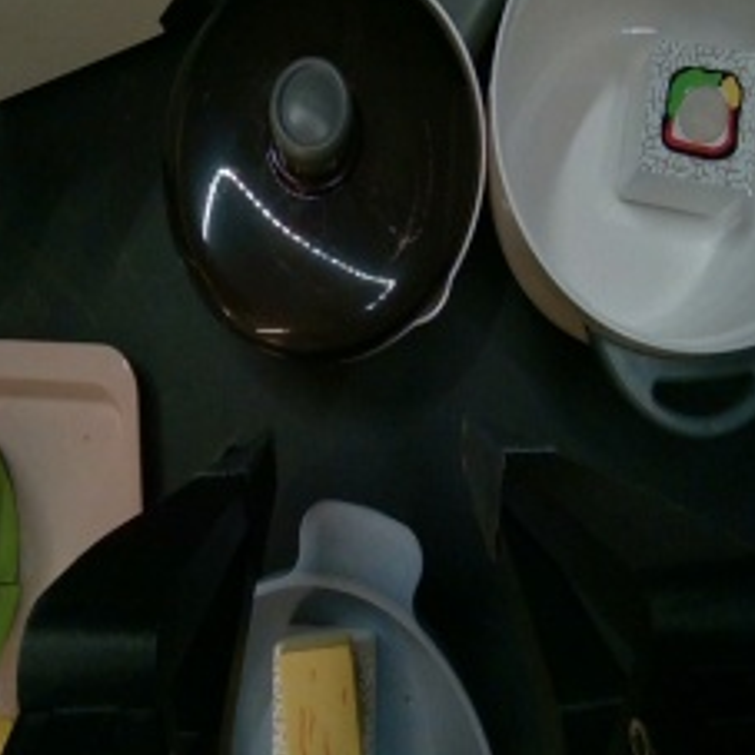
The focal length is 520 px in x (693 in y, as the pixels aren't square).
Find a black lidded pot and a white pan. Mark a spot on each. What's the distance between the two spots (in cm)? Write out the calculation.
Black lidded pot: at (324, 157), depth ≈ 16.8 cm
White pan: at (570, 181), depth ≈ 20.5 cm
Gap across the image ≈ 9.6 cm
Depth gap = 20.5 - 16.8 = 3.7 cm
Distance = √(gap across the image² + depth gap²) = √(9.6² + 3.7²) = 10.3 cm
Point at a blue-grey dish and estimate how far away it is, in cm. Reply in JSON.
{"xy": [417, 706], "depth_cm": 19.8}
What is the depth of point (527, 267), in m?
0.174
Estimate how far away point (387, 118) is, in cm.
18.0
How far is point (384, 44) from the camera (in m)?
0.182
